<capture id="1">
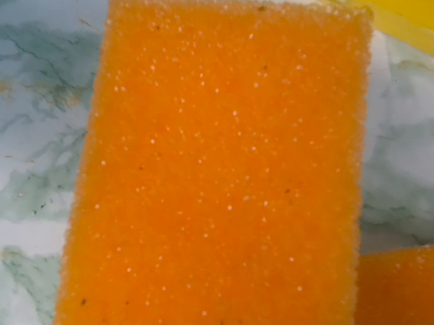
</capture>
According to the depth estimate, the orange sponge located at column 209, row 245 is 9.1cm from the camera.
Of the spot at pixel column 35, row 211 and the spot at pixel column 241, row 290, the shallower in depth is the spot at pixel column 241, row 290.
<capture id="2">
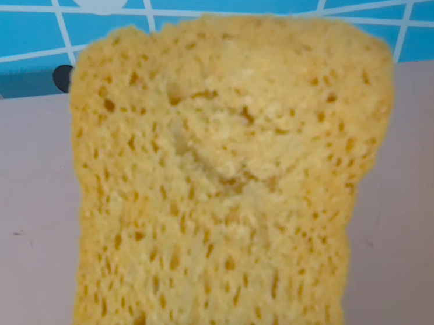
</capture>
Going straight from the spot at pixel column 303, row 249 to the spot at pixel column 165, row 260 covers 2.5cm.
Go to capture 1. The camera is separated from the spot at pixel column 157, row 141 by 10.1cm.
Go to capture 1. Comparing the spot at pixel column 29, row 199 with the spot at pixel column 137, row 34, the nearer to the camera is the spot at pixel column 137, row 34.
